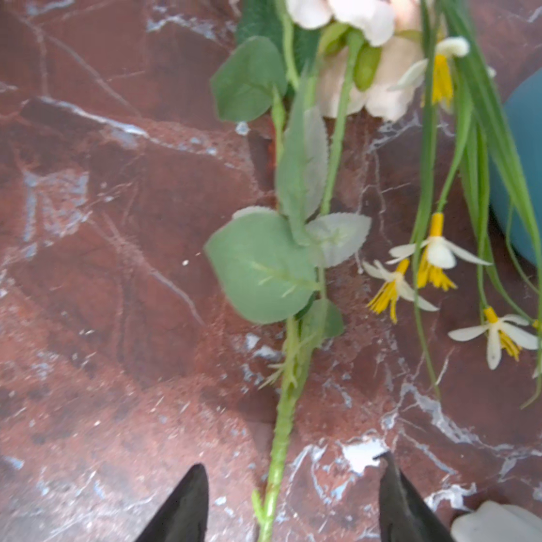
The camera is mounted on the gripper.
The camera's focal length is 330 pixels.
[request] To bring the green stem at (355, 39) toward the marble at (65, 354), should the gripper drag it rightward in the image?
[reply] No
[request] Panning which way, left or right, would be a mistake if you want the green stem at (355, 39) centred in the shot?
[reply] Left
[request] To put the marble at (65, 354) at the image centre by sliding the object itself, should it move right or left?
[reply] Right
